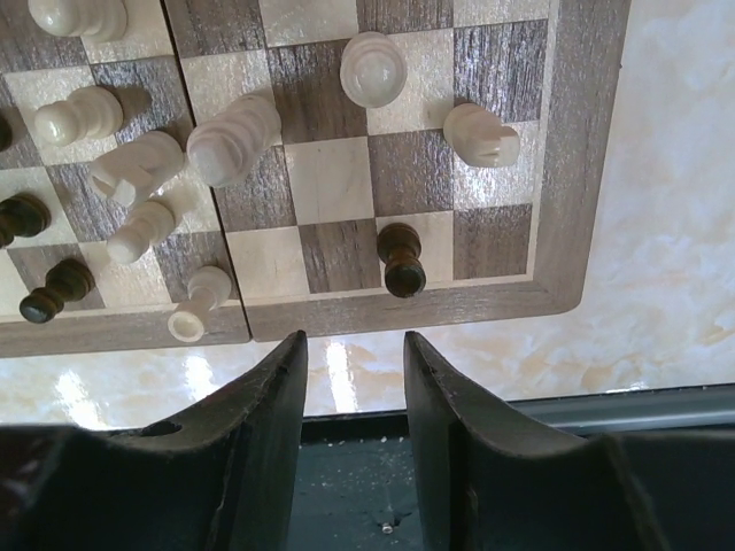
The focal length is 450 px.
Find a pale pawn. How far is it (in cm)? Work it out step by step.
Pixel: (90, 114)
Edge pixels: (34, 125), (121, 107)
Size in the image = √((121 - 34)² + (125 - 107)²) = 89 px
True size ≈ 2.8 cm
Distance = focal length · true size / size in the image = 450 · 2.8 / 89 = 14.2 cm
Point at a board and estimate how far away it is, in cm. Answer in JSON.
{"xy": [123, 315], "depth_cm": 19.3}
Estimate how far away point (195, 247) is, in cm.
17.7
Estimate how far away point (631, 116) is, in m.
0.178
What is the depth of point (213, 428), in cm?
7.2
